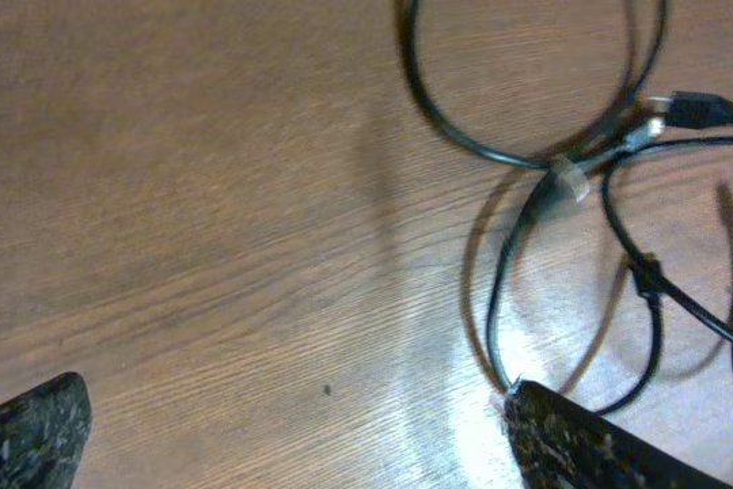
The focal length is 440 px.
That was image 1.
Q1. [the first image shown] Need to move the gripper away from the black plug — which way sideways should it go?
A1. left

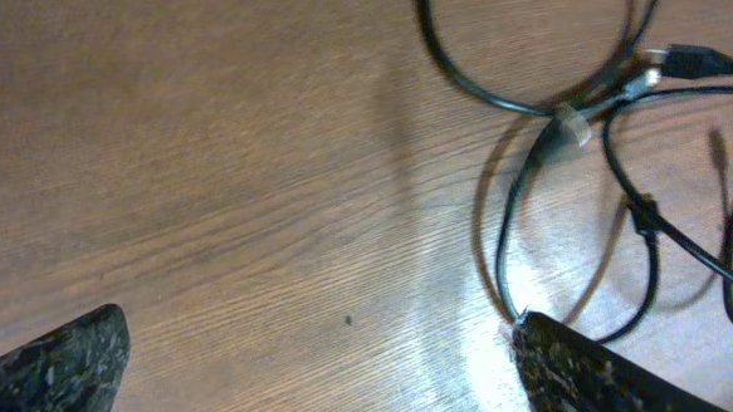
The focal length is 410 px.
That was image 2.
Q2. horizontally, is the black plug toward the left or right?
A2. right

